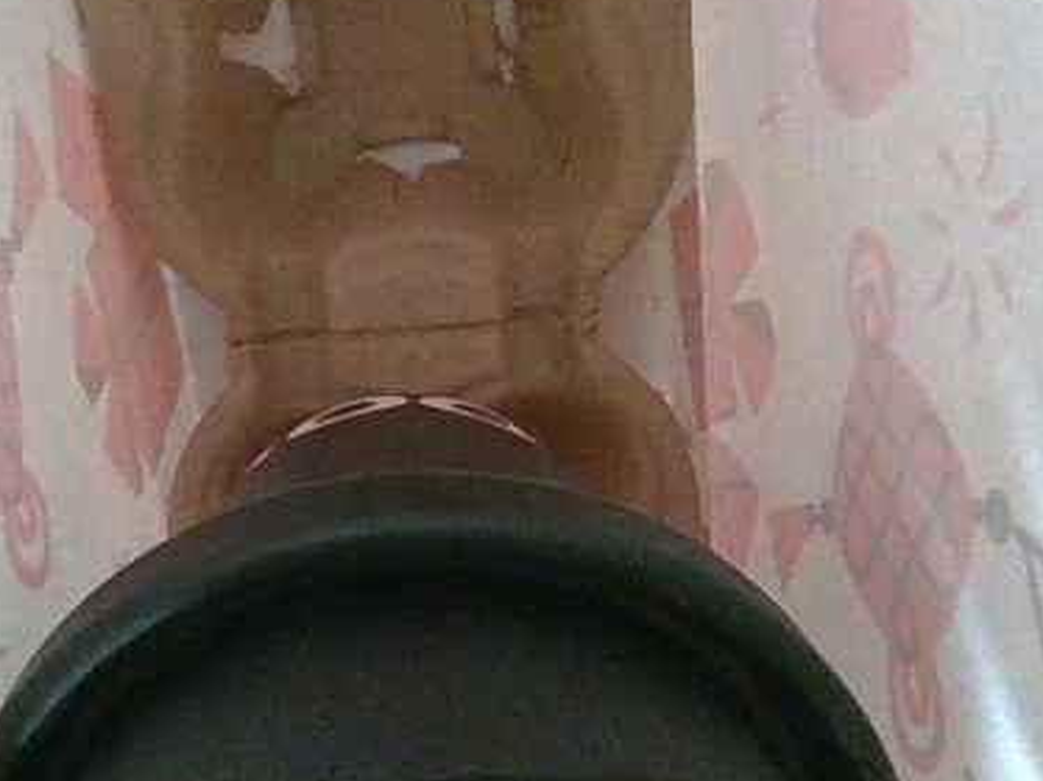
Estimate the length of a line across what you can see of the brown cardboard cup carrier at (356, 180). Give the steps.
Actual size: about 9.9 cm
Edge pixels: (112, 185), (673, 174)
Apparent size = sqrt((673 - 112)^2 + (185 - 174)^2) = 561 px
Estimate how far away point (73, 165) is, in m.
0.17
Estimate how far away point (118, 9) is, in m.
0.18
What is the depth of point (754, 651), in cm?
8.9
